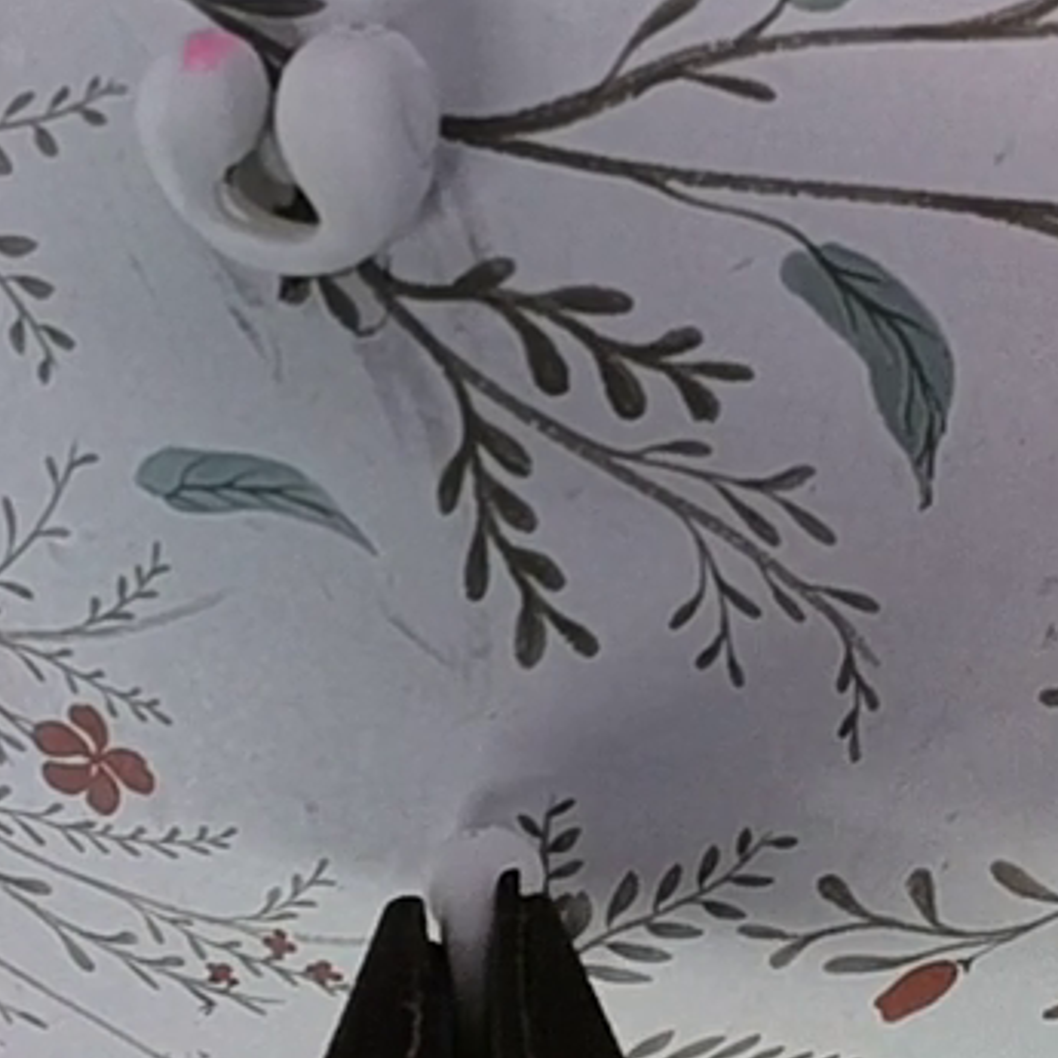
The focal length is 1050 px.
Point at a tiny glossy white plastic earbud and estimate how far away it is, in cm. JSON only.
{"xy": [348, 118], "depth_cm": 8.4}
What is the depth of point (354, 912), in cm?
10.9
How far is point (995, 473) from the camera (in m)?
0.094
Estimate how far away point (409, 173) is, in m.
0.087
